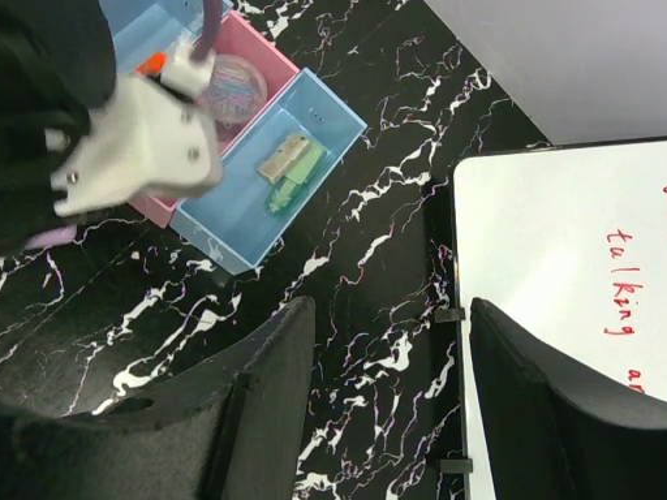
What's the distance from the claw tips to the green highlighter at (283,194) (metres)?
0.350 meters

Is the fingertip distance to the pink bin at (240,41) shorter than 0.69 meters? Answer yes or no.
Yes

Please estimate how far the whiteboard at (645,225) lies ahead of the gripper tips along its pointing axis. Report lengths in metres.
0.258 meters

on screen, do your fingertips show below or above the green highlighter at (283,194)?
Below

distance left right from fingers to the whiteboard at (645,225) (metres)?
Right by 0.253 meters

